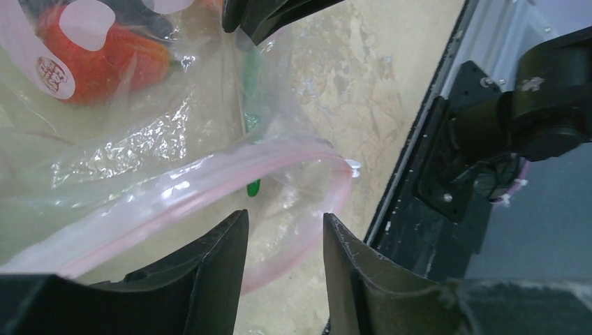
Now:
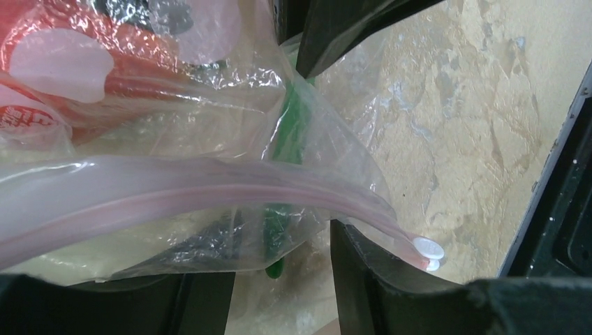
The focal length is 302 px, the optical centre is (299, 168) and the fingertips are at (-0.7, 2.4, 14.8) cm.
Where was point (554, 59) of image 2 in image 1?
[410, 72]
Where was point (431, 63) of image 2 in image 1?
[331, 68]
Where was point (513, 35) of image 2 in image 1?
[383, 55]
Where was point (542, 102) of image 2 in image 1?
[404, 97]
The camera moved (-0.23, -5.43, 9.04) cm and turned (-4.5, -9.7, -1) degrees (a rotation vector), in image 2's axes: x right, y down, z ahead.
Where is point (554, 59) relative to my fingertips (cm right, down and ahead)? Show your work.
In image 1: (410, 72)
Lens distortion: small
Without the rotation = (410, 72) rotated by (4.5, 9.7, 1) degrees = (479, 38)
Shift in x = 479 − 554 = -75 px
Pixels from centre = 479 − 299 = 180 px
Depth = (focal length × move right − pixels from centre × move ahead) ÷ shift = (302 × (-0.23) − 180 × 9.04) ÷ (-75) = (-69.46 − 1627.2) ÷ (-75) = -1696.66 ÷ (-75) = 22.6 cm
Right of the camera ≈ 19.3 cm
Down from the camera ≈ -8.3 cm
Offset = (right, down, depth) − fingertips = (19.3, -8.3, 22.6) − (-0.7, 2.4, 14.8) = (20.0, -10.7, 7.8) cm
Would the fingertips close on that exact spot? no
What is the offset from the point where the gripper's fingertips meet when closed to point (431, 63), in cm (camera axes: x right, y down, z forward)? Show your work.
In image 1: (331, 68)
Lens distortion: small
Without the rotation = (331, 68) rotated by (4.5, 9.7, 1) degrees = (388, 38)
Shift in x = 388 − 431 = -43 px
Pixels from centre = 388 − 299 = 89 px
Depth = (focal length × move right − pixels from centre × move ahead) ÷ shift = (302 × (-0.23) − 89 × 9.04) ÷ (-43) = (-69.46 − 804.56) ÷ (-43) = -874.02 ÷ (-43) = 20.3 cm
Right of the camera = (x − centre x) × depth ÷ focal length = (431 − 299) × 20.3 ÷ 302 = 8.9 cm
Down from the camera = (y − centre y) × depth ÷ focal length = (63 − 168) × 20.3 ÷ 302 = -7.1 cm
Offset = (right, down, depth) − fingertips = (8.9, -7.1, 20.3) − (-0.7, 2.4, 14.8) = (9.6, -9.5, 5.5) cm
Would the fingertips close on that exact spot? no
